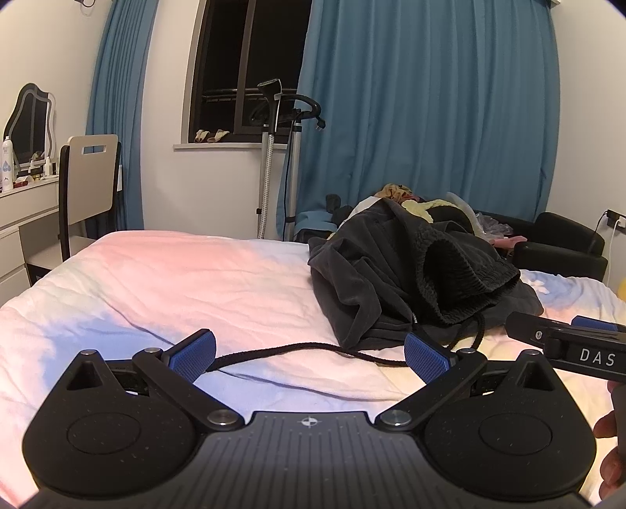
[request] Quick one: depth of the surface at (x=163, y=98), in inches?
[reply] It's 56.7 inches away.
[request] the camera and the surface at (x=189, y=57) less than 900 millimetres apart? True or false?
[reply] false
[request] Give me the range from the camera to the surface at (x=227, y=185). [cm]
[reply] Roughly 162.5 centimetres.
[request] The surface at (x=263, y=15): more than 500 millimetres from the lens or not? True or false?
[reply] true
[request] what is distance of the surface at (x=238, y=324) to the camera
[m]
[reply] 0.360 metres.
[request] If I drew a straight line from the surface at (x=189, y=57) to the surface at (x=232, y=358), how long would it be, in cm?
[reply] They're about 182.8 centimetres apart.
